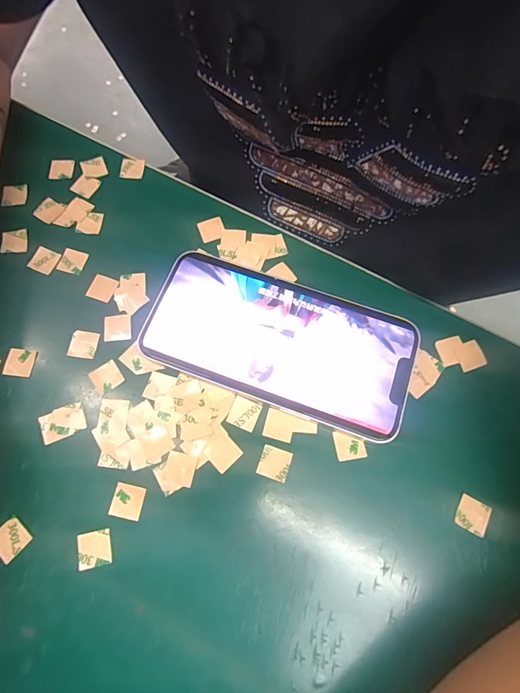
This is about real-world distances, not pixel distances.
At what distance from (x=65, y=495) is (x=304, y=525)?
0.119m

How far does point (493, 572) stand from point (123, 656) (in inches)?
6.79

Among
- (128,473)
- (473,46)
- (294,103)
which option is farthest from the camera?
(128,473)

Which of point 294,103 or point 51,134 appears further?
point 51,134

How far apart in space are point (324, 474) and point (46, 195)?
242 millimetres

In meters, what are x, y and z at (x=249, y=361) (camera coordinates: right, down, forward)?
(-0.005, 0.008, 0.212)

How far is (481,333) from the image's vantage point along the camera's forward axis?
0.738ft

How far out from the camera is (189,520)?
0.194 m

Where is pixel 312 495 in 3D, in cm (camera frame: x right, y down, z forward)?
(2.6, 7.4, 19.9)

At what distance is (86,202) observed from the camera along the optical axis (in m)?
0.248

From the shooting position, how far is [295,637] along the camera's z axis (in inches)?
7.21

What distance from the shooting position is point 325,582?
189mm

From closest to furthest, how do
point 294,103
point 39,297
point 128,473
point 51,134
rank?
point 294,103 → point 128,473 → point 39,297 → point 51,134

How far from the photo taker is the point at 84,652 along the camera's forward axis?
0.177 m

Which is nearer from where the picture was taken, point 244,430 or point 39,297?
point 244,430

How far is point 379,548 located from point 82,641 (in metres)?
0.142

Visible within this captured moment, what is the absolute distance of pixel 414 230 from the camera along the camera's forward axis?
8.51 inches

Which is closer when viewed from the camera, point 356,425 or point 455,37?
point 455,37

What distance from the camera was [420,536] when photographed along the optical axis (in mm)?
196

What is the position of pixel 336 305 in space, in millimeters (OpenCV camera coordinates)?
(43, -24, 221)

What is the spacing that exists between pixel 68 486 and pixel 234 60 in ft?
0.738

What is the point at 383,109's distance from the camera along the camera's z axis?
16.9cm

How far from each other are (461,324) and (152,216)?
0.654ft
